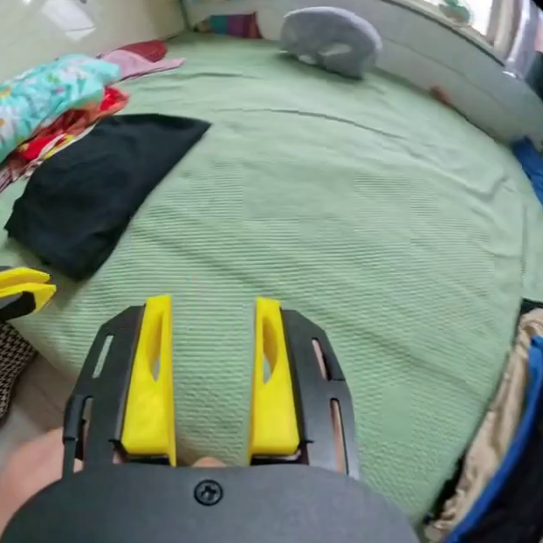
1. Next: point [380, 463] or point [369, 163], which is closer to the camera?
Point [380, 463]
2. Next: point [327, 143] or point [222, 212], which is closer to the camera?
Point [222, 212]
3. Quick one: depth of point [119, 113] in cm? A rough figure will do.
Around 53 cm
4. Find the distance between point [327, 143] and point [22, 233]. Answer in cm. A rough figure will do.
Around 63 cm
